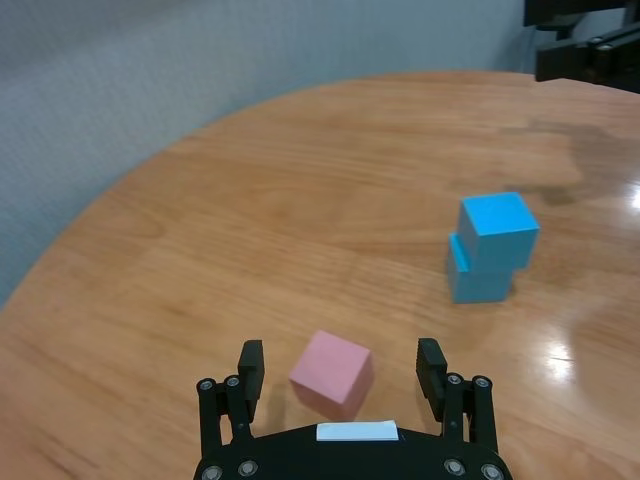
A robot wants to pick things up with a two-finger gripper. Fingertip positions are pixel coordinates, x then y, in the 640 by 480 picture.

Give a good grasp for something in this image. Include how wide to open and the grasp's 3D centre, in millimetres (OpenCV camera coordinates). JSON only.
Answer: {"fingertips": [[434, 256], [537, 247]], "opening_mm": 56, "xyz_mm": [96, 4, 223]}

